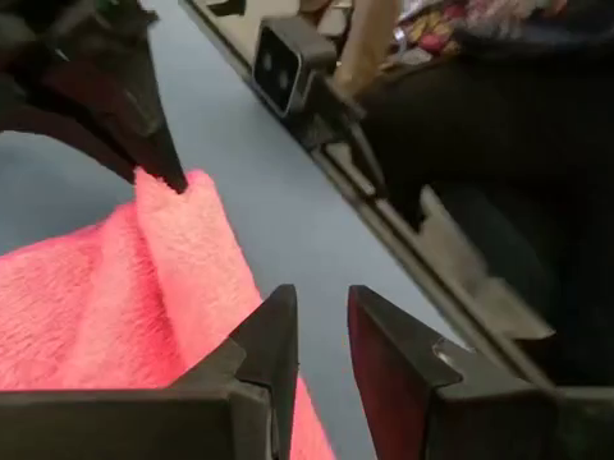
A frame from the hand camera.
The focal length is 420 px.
**What's the straight distance from pixel (19,30) over to pixel (44,355)? (Unit: mm)**
124

**Determine the distance from pixel (197,239) to pixel (422,382). (Unit: mm)**
139

**What's the camera depth reading for pixel (36,142)? (Unit: mm)**
233

